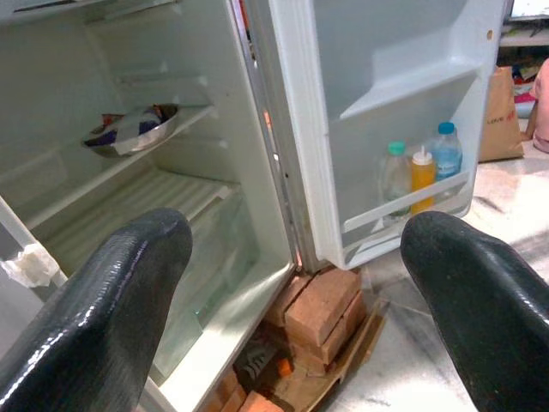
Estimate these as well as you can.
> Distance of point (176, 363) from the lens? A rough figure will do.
67 cm
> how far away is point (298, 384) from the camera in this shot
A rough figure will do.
86 cm
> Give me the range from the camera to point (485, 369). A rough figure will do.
7 cm
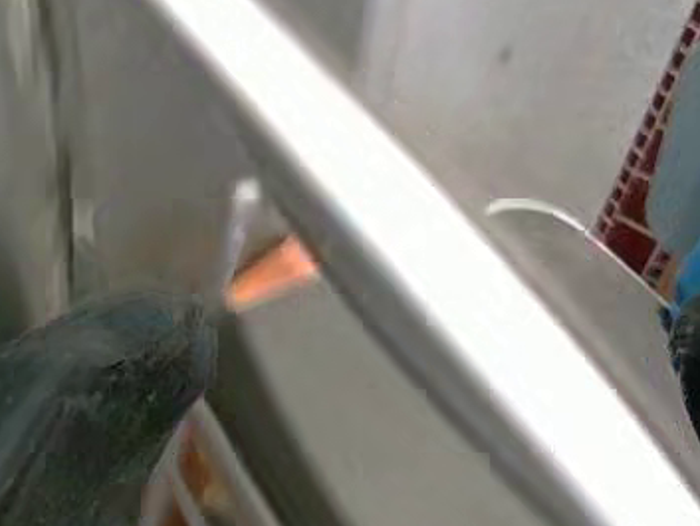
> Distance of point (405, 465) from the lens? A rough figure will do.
53 cm
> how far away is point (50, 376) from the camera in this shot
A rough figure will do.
7 cm
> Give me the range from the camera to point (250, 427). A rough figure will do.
53 cm
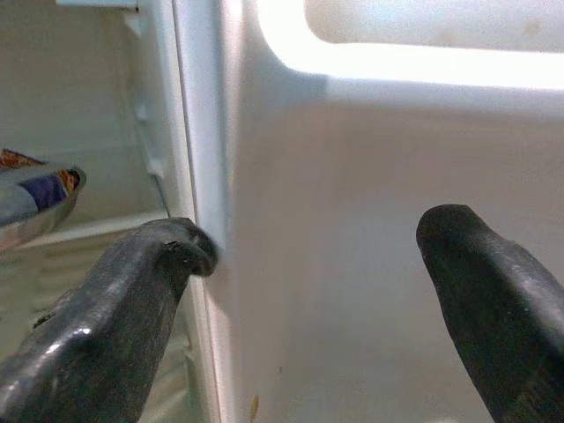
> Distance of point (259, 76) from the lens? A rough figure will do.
7 cm
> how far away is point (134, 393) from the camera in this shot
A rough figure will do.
7 cm
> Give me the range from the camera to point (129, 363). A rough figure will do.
6 cm
